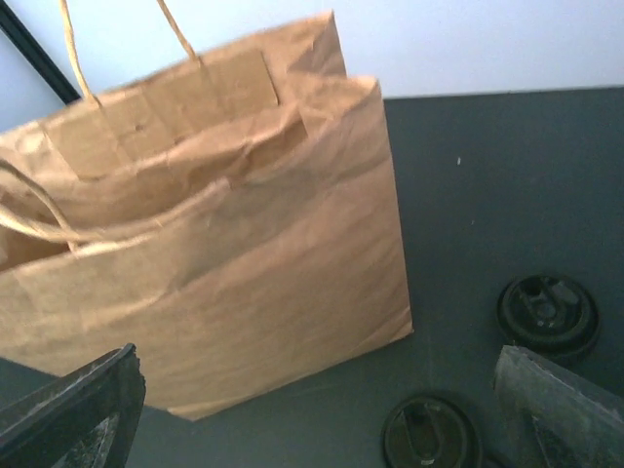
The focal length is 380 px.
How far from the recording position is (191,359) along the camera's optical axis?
0.873 ft

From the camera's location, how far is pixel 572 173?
485 mm

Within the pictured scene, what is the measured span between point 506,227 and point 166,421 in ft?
1.488

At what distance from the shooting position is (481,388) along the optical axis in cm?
36.5

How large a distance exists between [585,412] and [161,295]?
18.2 centimetres

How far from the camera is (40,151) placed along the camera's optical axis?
9.83 inches

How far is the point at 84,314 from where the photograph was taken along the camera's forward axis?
0.193 m

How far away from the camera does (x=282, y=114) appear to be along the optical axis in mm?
265

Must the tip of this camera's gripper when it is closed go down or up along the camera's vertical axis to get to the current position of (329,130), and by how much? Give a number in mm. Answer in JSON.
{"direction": "up", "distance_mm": 81}

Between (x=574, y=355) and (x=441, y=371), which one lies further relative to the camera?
(x=441, y=371)

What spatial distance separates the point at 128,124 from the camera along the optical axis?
0.833ft

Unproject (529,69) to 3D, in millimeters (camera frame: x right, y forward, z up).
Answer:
(344, 585, 257)

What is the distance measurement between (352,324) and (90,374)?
262mm

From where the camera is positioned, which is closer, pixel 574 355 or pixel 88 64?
pixel 574 355

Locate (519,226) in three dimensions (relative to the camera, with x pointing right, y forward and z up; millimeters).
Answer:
(254, 457, 10)

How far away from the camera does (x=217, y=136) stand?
270mm

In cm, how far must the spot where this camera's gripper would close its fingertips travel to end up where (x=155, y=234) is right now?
10.2

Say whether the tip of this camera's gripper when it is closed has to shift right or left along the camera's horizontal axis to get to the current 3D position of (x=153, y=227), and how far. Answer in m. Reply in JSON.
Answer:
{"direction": "left", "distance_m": 0.069}

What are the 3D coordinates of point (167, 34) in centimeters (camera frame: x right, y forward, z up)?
(-25.6, 68.8, 36.5)

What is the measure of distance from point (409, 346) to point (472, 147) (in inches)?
12.36

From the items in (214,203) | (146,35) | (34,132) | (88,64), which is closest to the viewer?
(214,203)

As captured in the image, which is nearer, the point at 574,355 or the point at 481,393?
the point at 574,355

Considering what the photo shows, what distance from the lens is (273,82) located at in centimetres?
25.2

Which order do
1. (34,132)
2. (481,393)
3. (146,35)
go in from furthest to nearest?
(146,35)
(481,393)
(34,132)

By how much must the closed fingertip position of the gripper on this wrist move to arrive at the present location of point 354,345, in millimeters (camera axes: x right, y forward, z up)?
(42, 271, -73)

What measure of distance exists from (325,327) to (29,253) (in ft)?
0.720
